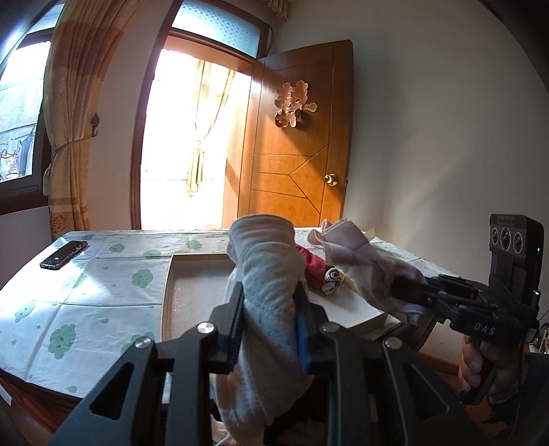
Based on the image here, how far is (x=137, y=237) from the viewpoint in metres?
0.502

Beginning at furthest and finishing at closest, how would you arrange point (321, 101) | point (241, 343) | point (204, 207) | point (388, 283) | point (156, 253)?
point (204, 207) → point (321, 101) → point (156, 253) → point (388, 283) → point (241, 343)

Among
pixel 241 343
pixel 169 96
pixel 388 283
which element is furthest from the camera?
pixel 169 96

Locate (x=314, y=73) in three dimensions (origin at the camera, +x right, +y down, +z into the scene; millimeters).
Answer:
(271, -943, 935)

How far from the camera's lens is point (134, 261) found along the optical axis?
0.370 metres

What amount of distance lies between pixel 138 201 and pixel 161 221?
5.527 ft

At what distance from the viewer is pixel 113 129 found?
743mm

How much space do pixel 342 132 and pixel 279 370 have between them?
3.632 ft

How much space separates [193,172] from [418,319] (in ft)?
9.499

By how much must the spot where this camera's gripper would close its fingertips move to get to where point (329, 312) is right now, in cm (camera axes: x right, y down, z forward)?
(9.4, 8.2, 16.3)

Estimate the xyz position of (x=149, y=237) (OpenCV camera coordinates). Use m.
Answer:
(-0.326, 0.006, 0.514)

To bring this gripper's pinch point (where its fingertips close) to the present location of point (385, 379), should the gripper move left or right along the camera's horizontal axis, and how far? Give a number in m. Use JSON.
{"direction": "right", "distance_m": 0.041}

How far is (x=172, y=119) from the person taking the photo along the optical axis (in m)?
2.228

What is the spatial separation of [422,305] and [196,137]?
295.7cm

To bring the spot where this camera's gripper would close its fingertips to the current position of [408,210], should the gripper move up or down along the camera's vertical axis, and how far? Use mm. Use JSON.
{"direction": "up", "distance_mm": 158}

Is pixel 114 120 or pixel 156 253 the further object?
pixel 114 120

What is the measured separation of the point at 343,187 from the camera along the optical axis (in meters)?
1.000

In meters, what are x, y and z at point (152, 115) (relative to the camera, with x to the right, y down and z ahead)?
(-1.442, -1.504, 2.019)

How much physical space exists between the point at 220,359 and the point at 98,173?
1127 mm

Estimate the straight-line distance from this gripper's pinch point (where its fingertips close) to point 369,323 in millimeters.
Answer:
189

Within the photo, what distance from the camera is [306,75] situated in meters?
0.969

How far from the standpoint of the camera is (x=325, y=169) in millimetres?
1039

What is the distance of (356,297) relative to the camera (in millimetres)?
327

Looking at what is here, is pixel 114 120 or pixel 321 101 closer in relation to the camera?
pixel 114 120

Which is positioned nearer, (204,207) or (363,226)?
(363,226)

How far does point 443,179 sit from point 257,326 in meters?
1.072

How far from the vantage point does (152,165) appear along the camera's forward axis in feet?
7.432
